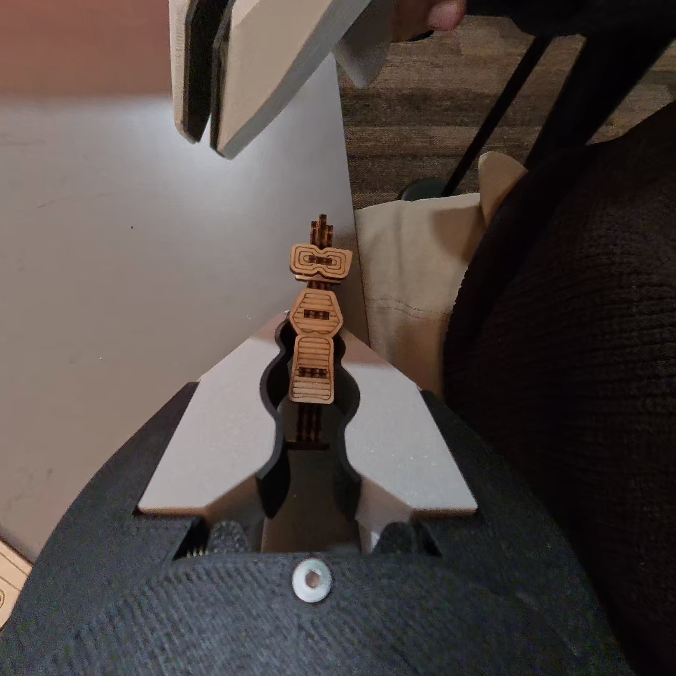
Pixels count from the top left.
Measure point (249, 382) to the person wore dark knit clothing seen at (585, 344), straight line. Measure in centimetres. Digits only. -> 14.0
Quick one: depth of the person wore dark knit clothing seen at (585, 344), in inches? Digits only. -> 5.8
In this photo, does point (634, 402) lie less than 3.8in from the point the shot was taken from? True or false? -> False.
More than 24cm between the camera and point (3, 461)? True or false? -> False.
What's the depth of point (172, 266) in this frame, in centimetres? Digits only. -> 15.9
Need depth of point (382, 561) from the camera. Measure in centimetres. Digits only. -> 5.1
